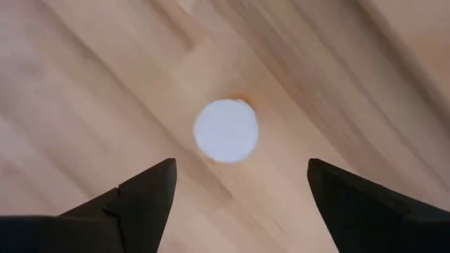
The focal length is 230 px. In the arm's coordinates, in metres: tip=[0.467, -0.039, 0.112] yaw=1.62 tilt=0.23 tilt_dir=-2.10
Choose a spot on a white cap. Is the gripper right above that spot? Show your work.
White cap: at (225, 131)
Where the gripper would land: (252, 140)
Error right in the picture: about -0.018 m
Error up in the picture: about 0.005 m
Picture right, in the arm's axes = (cos(yaw), sin(yaw)) = (cos(1.62), sin(1.62)) = (-0.049, 0.999)
Picture up, in the arm's axes = (-sin(yaw), cos(yaw)) = (-0.999, -0.049)
Move = error right * picture right + error up * picture up = -0.018 * (-0.049, 0.999) + 0.005 * (-0.999, -0.049) = (-0.004, -0.018) m
New position = tip + move = (0.467, -0.039) + (-0.004, -0.018) = (0.463, -0.057) m
Distance to move = sqrt((-0.004)^2 + (-0.018)^2) = 0.018 m
Lined up (within 0.02 m)? 0.018 < 0.02, so yes
